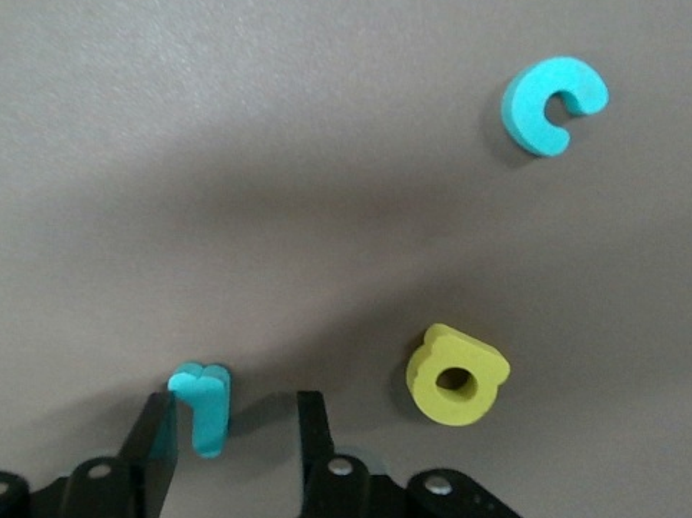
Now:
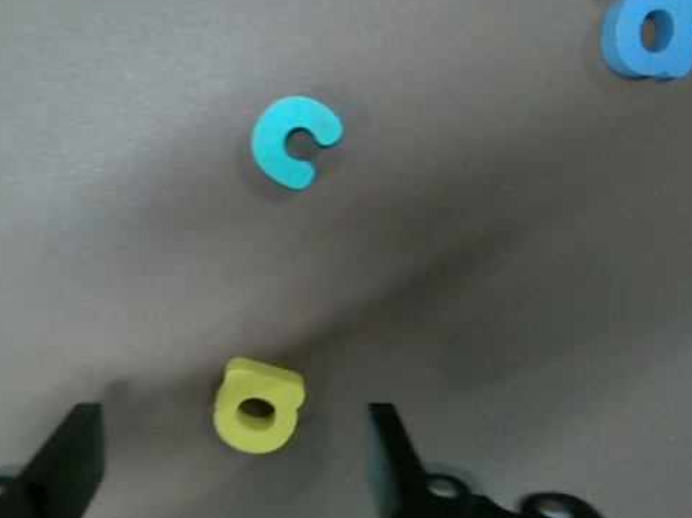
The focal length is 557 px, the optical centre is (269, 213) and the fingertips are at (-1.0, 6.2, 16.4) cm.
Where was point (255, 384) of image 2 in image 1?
[459, 353]
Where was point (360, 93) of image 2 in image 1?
[633, 62]
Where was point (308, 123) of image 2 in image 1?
[574, 88]
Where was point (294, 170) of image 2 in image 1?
[550, 136]
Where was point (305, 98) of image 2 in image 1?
[577, 60]
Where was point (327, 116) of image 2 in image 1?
[594, 82]
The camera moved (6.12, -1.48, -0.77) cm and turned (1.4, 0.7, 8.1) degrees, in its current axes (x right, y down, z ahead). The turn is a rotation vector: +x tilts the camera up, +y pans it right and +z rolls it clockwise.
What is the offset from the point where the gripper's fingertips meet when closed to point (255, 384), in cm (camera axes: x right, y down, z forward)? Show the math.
Same point in image 1: (459, 353)
Lens distortion: small
Without the rotation = (459, 353) rotated by (-1.4, -0.7, -8.1) degrees = (471, 339)
Parallax in x = 471 - 255 = 216 px
Pixels from centre = 471 - 269 = 202 px
Depth = (focal length × move right - pixels from centre × move ahead) / parallax = (557 × 6.12 - 202 × (-0.77)) / 216 = (3408.84 - (-155.54)) / 216 = 3564.38 / 216 = 16.5 cm
Right of the camera = (x - centre x) × depth / focal length = (255 - 269) × 16.5 / 557 = -0.4 cm
Down from the camera = (y - centre y) × depth / focal length = (384 - 213) × 16.5 / 557 = 5.1 cm
Offset = (right, down, depth) - fingertips = (-0.4, 5.1, 16.5) - (-1.0, 6.2, 16.4) = (0.6, -1.1, 0.1) cm
Between the fingers? maybe
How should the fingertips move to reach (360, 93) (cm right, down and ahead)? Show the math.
Same point in image 1: (633, 62)
Lens distortion: small
Without the rotation = (633, 62) rotated by (-1.4, -0.7, -8.1) degrees = (597, 29)
Parallax in x = 597 - 360 = 237 px
Pixels from centre = 597 - 269 = 328 px
Depth = (focal length × move right - pixels from centre × move ahead) / parallax = (557 × 6.12 - 328 × (-0.77)) / 237 = (3408.84 - (-252.56)) / 237 = 3661.4 / 237 = 15.4 cm
Right of the camera = (x - centre x) × depth / focal length = (360 - 269) × 15.4 / 557 = 2.5 cm
Down from the camera = (y - centre y) × depth / focal length = (93 - 213) × 15.4 / 557 = -3.3 cm
Offset = (right, down, depth) - fingertips = (2.5, -3.3, 15.4) - (-1.0, 6.2, 16.4) = (3.5, -9.5, -1.0) cm
Between the fingers? no
